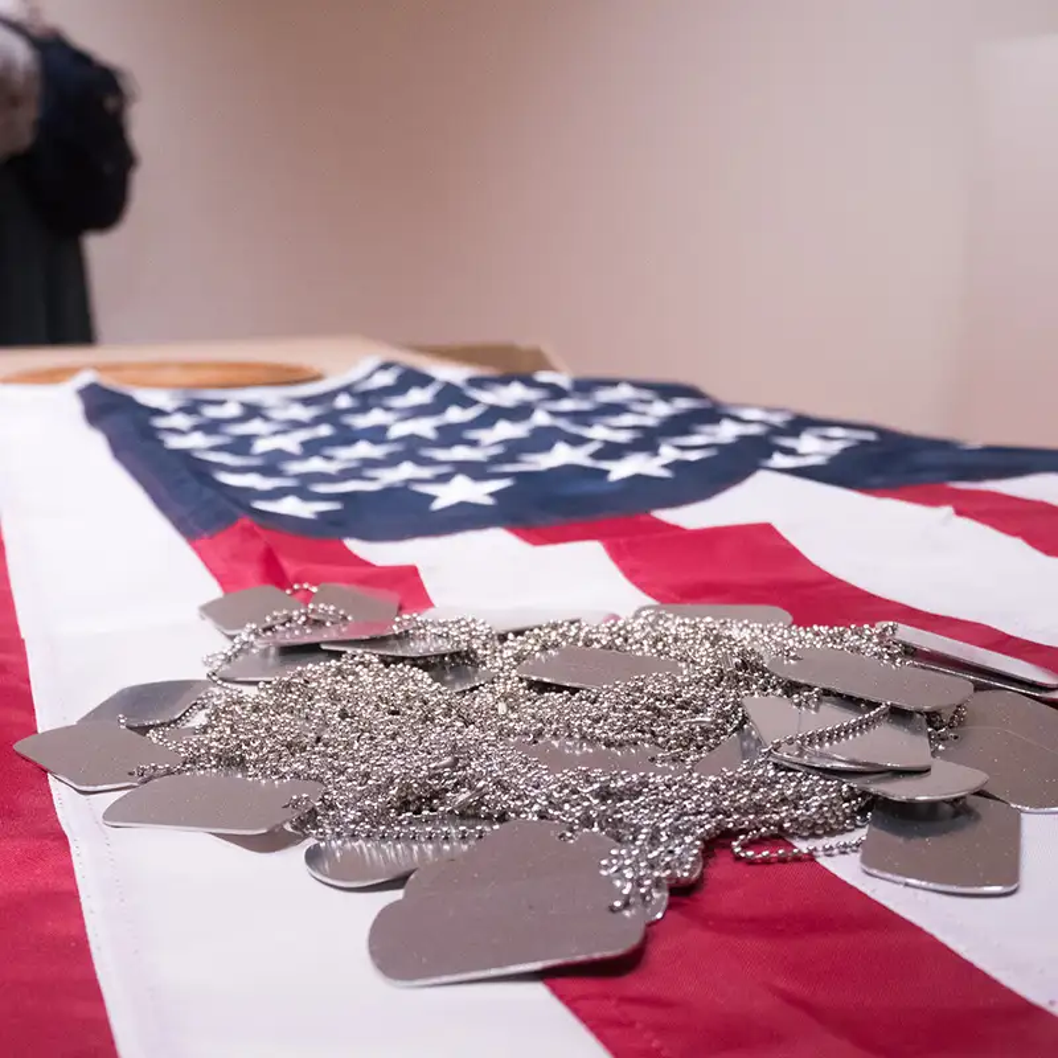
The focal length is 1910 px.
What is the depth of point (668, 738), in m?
0.399
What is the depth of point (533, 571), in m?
0.544
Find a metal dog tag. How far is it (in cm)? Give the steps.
Location: (505, 911)
Edge pixels: (368, 940), (656, 901)
Size in the image = √((656 − 368)² + (940 − 901)²) = 291 px
True size ≈ 5.2 cm
Depth = focal length × true size / size in the image = 1910 × 5.2 / 291 = 34.1 cm
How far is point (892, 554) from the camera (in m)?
0.555
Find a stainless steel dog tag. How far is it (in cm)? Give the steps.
Location: (212, 804)
Edge pixels: (103, 812), (320, 794)
Size in the image = √((320 − 103)² + (812 − 794)²) = 218 px
True size ≈ 4.3 cm
Depth = focal length × true size / size in the image = 1910 × 4.3 / 218 = 37.7 cm
